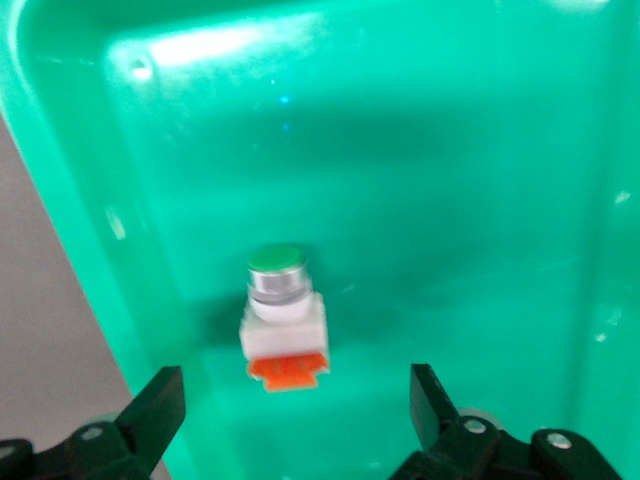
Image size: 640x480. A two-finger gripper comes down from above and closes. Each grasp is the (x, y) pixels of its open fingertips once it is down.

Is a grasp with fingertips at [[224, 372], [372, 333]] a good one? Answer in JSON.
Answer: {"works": true}

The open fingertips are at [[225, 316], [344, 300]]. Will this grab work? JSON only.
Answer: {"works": true}

